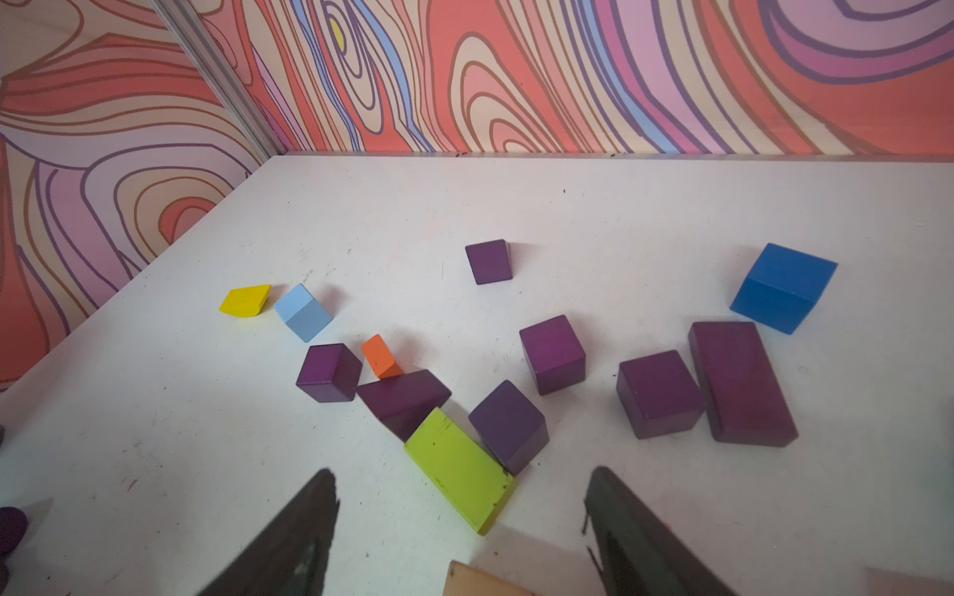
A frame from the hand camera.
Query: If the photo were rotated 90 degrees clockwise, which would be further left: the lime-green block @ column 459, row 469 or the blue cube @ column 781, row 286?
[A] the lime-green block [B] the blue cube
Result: A
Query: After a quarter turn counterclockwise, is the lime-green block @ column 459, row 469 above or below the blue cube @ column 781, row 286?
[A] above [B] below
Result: B
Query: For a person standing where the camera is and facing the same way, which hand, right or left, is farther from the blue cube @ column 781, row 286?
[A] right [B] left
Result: B
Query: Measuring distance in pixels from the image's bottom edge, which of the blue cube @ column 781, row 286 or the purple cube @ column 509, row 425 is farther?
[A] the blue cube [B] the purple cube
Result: A
